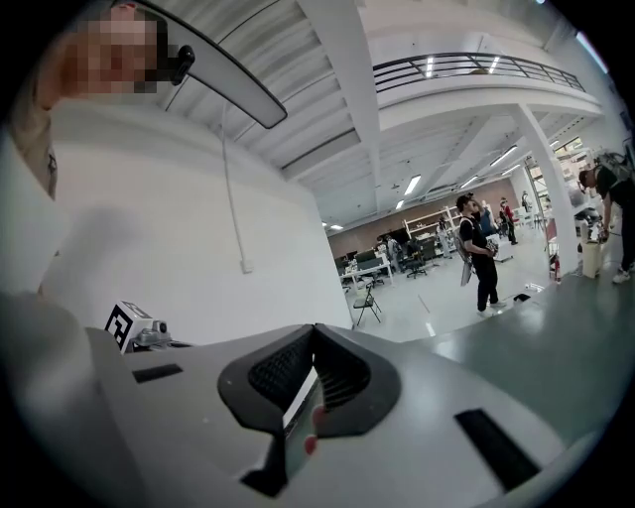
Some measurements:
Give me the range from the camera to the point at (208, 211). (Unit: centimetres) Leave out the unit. 85.6
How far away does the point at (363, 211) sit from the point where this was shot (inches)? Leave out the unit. 207.2
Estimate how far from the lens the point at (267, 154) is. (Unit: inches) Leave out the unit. 62.5
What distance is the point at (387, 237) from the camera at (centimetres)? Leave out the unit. 493.6
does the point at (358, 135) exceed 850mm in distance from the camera Yes.
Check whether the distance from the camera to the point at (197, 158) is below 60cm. No.
